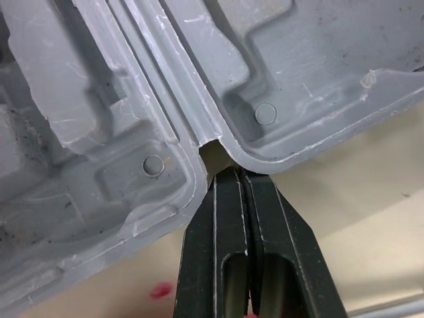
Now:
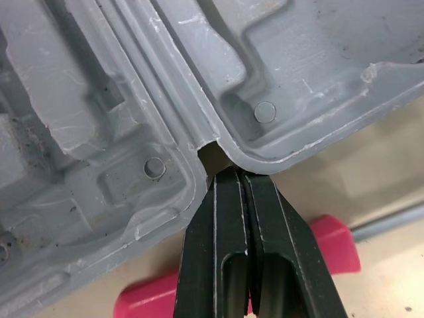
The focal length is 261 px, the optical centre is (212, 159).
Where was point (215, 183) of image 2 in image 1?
on the gripper
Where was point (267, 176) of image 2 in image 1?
on the gripper
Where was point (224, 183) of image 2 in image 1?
on the gripper
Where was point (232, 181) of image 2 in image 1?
on the gripper
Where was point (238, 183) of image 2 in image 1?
on the gripper
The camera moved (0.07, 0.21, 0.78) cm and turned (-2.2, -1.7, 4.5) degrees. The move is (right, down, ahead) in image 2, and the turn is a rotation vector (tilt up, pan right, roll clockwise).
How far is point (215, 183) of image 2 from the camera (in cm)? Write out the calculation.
Same point in image 1: it moves with the camera, so can't triangulate
Depth ≈ 8.1 cm
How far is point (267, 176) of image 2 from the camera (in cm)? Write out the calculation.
Same point in image 1: it moves with the camera, so can't triangulate
Depth ≈ 8.1 cm
